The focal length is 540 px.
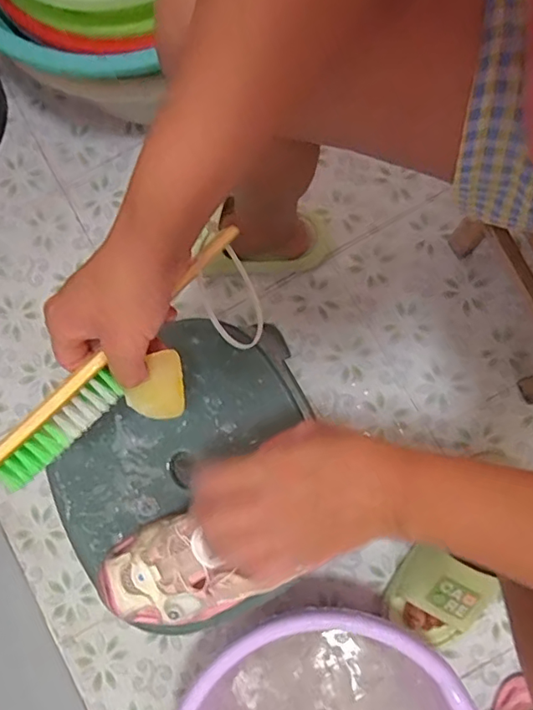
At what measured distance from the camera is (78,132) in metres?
0.876

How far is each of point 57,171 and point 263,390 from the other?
1.969ft

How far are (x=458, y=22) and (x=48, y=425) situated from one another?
39.7 cm

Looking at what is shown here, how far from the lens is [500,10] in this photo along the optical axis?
348mm

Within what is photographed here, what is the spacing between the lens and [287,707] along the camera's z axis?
0.664m

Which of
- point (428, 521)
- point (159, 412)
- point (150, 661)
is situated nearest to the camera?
point (428, 521)

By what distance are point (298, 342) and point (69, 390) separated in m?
0.503

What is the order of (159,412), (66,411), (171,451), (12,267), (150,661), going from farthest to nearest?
(12,267) > (150,661) > (171,451) > (159,412) > (66,411)

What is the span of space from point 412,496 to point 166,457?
27.3 centimetres

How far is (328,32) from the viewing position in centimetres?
28.4

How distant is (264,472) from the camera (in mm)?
316

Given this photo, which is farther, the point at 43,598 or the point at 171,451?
the point at 43,598

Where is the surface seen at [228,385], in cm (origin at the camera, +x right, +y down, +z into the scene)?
(-3.5, 2.9, 51.1)

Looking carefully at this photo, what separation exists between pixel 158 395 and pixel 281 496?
0.115m

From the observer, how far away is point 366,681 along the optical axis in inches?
26.09

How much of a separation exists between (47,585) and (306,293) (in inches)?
22.20

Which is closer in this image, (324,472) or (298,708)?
(324,472)

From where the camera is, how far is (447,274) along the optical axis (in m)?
0.790

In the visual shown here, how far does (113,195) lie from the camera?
0.845 metres

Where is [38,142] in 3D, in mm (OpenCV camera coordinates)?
(-368, -343, 895)

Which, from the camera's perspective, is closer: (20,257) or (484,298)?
(484,298)

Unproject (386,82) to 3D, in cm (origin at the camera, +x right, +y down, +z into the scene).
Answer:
(9.1, -20.4, 40.2)

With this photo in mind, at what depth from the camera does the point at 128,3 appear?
2.025 feet
